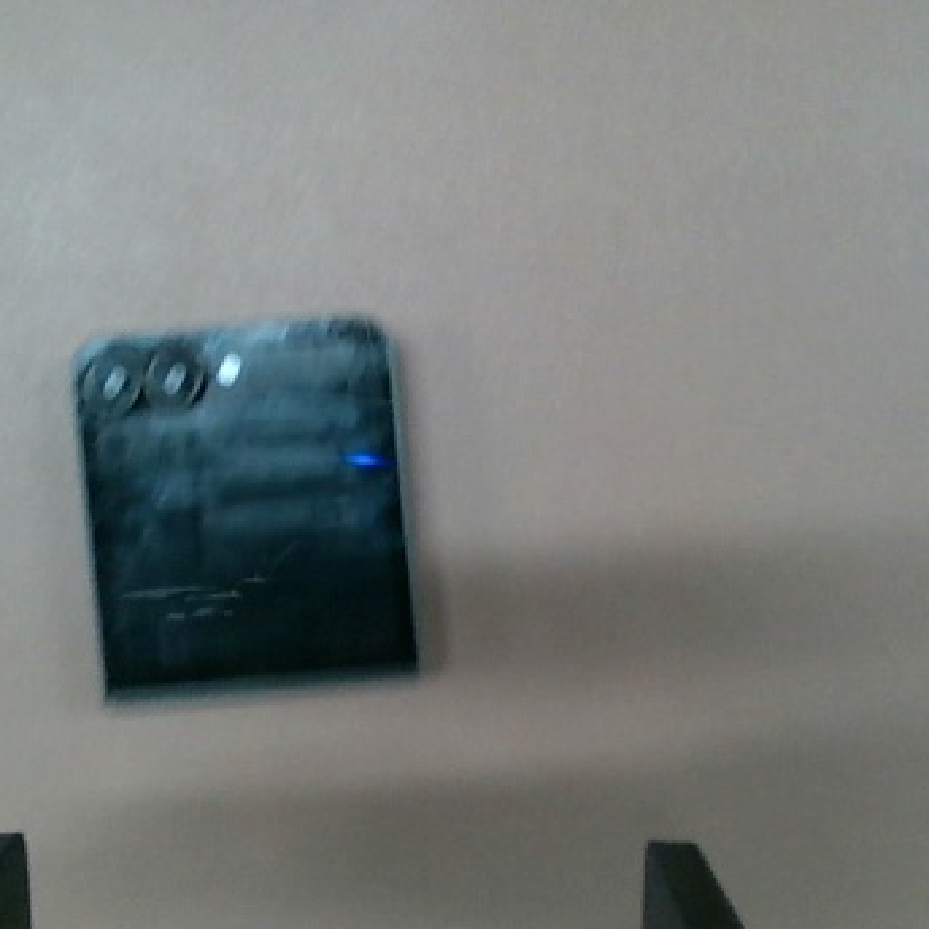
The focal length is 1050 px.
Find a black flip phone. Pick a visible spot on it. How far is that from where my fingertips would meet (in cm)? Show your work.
Where the fingertips would meet: at (345, 868), depth ≈ 16.4 cm
Black flip phone: at (241, 444), depth ≈ 23.9 cm
Forward = object depth - fingertip depth = 23.9 - 16.4 = 7.5 cm
Right of the fingertips ≈ -2.9 cm
Down from the fingertips ≈ -7.0 cm
Straight-line distance = √(forward² + right² + down²) = √(7.5² + (-2.9)² + (-7.0)²) = 10.7 cm
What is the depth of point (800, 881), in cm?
25.8
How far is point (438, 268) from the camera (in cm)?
24.6
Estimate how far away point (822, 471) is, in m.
0.25
